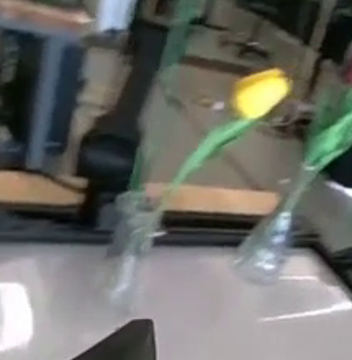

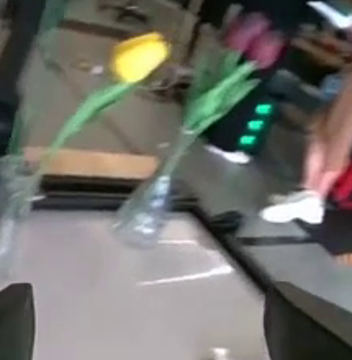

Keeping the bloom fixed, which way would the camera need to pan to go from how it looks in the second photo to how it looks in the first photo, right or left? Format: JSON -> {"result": "left"}
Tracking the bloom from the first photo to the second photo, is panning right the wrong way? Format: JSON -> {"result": "yes"}
